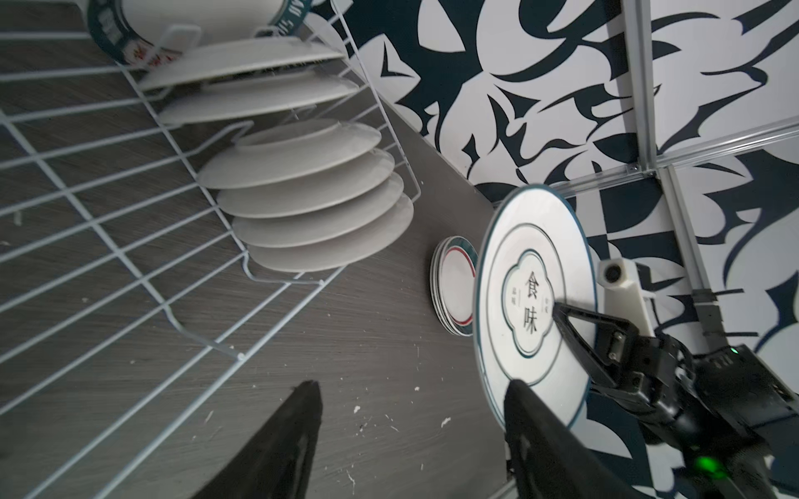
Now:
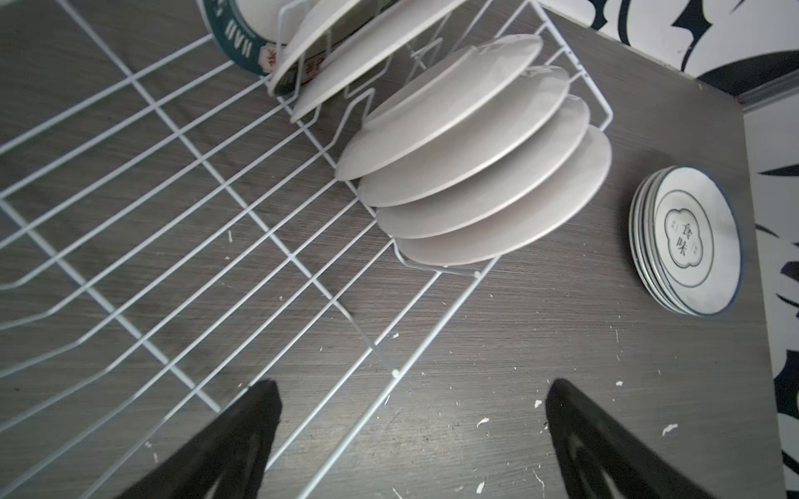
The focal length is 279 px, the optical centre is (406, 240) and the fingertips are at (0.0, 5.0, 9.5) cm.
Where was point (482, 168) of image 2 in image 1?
[333, 204]
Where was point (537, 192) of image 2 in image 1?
[368, 228]
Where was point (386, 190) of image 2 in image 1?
[248, 204]
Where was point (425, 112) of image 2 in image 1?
[297, 154]
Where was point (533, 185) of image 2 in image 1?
[365, 222]
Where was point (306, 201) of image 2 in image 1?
[150, 199]
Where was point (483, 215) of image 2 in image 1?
[330, 236]
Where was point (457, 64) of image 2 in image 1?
[326, 130]
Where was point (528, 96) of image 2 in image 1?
[371, 166]
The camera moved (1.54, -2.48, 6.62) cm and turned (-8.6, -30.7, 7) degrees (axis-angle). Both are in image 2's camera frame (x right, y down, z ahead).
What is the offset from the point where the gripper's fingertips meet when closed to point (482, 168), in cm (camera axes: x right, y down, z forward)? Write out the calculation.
In image 1: (333, 204)
Lens distortion: small
With the camera's turn undone = (333, 204) rotated by (8.6, 30.7, -7) degrees = (479, 159)
Disparity in y = 159 - 168 = -9 px, too small to triangulate
Depth by eye ≈ 15.9 cm
Right of the camera ≈ 4.3 cm
Down from the camera ≈ -3.8 cm
From the fingertips = (right, down, depth) - fingertips = (4.3, -3.8, 15.9) - (0.0, 5.0, 9.5) = (4.3, -8.8, 6.4) cm
Is that point where the fingertips would close? no
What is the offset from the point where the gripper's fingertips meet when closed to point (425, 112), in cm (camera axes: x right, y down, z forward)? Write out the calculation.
In image 1: (297, 154)
Lens distortion: small, but non-square pixels can throw off triangulation
Depth by eye ≈ 17.0 cm
Right of the camera ≈ 1.1 cm
Down from the camera ≈ -7.3 cm
From the fingertips = (right, down, depth) - fingertips = (1.1, -7.3, 17.0) - (0.0, 5.0, 9.5) = (1.1, -12.3, 7.5) cm
Is that point where the fingertips would close? no
